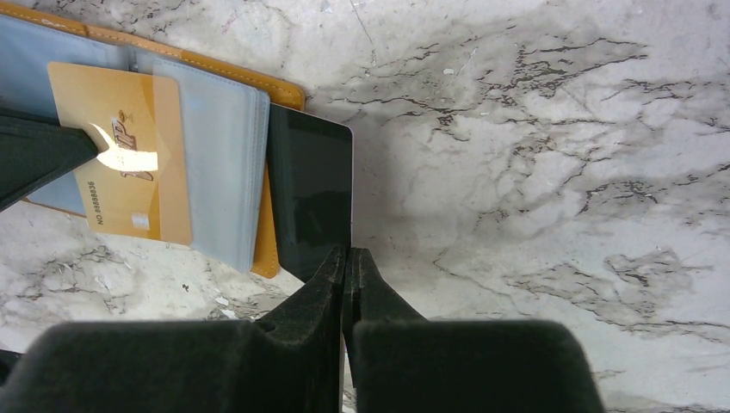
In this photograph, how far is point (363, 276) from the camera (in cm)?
10.8

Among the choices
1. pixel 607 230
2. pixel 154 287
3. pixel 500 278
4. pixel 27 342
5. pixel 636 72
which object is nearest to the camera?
pixel 636 72

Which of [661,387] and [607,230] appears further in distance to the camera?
[661,387]

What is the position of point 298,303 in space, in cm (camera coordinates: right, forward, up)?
(-1.6, 8.8, -2.2)

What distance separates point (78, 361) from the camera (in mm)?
31

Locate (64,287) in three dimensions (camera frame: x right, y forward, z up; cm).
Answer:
(-21.7, 26.3, -5.6)

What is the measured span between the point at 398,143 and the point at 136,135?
0.118m

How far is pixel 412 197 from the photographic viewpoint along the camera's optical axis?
0.535 feet

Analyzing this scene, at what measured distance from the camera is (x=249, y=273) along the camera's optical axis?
0.686 ft

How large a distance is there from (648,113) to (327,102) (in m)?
0.117

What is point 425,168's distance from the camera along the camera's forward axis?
0.156m

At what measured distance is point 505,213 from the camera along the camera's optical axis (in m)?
0.155

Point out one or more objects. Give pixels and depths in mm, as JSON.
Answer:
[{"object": "dark credit card", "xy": [310, 189], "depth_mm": 160}]

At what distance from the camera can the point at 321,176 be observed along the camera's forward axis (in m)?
0.156

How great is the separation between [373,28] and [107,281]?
237 mm

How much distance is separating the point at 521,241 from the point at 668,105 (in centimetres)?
7.0

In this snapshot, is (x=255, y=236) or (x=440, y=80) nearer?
(x=440, y=80)

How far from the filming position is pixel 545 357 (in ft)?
0.105
